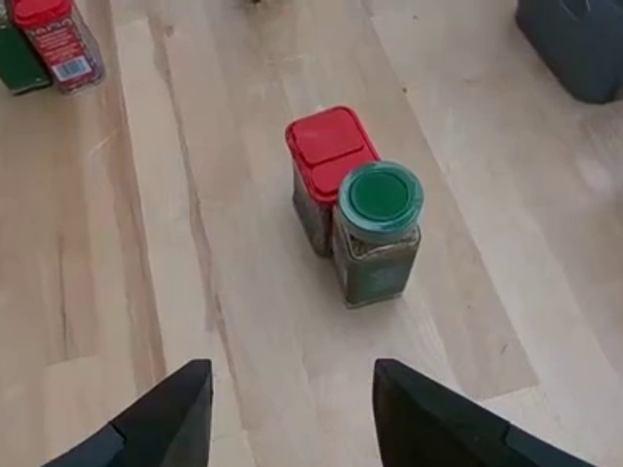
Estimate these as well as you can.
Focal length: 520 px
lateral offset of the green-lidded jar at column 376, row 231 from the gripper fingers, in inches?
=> right: 2
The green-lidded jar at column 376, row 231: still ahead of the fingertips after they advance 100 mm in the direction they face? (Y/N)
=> Y
